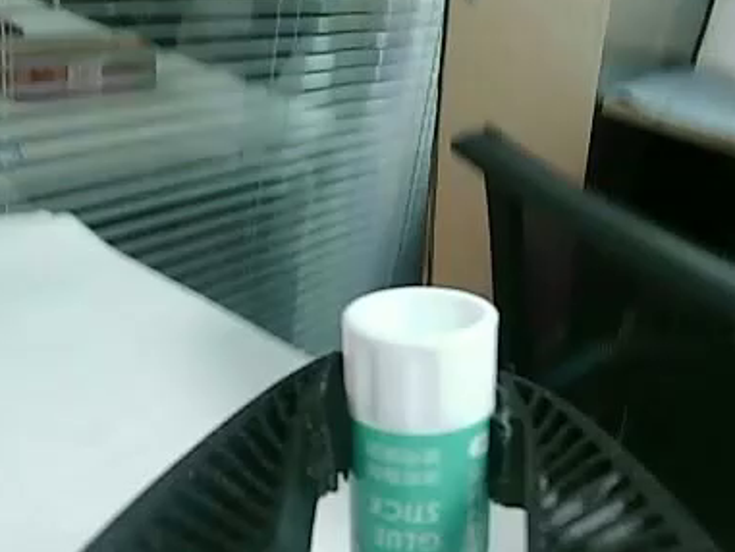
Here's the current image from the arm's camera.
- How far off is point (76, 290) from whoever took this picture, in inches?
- 27.5 inches.
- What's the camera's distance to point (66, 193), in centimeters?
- Its depth is about 86.1 centimeters.
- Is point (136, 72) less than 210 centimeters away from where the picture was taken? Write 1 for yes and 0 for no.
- 1
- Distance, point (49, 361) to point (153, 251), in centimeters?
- Estimated: 36.1 centimeters.
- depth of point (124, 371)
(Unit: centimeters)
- Looks like 61.1 centimeters.
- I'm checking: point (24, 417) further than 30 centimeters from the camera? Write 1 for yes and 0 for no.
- 1
